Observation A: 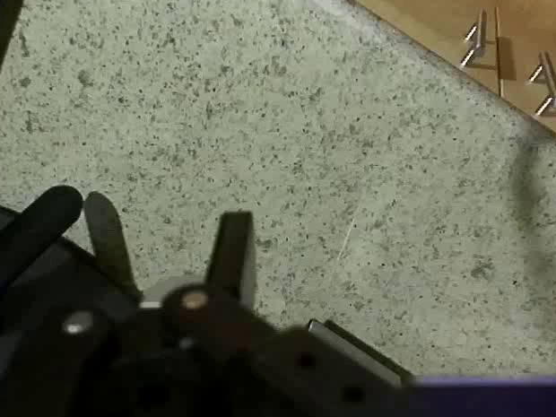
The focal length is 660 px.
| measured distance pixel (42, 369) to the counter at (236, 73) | 42.6 cm |
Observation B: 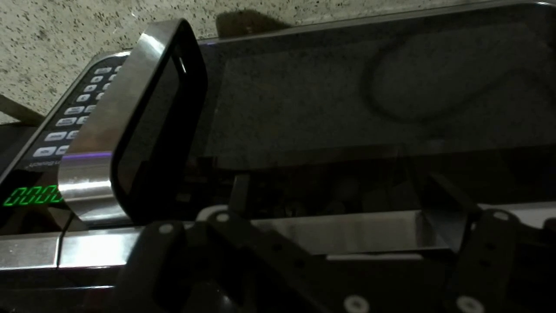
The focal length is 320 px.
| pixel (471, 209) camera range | 12.6 cm |
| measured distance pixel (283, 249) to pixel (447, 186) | 9.1 cm |
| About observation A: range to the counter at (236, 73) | 50.6 cm |
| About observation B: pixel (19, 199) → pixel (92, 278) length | 8.7 cm |
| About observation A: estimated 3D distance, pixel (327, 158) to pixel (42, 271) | 26.3 cm |
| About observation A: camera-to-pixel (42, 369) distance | 9.9 cm |
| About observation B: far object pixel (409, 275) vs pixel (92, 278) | pixel (92, 278) |
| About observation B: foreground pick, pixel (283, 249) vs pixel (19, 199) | pixel (283, 249) |
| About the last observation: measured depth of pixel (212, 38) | 37.7 cm |
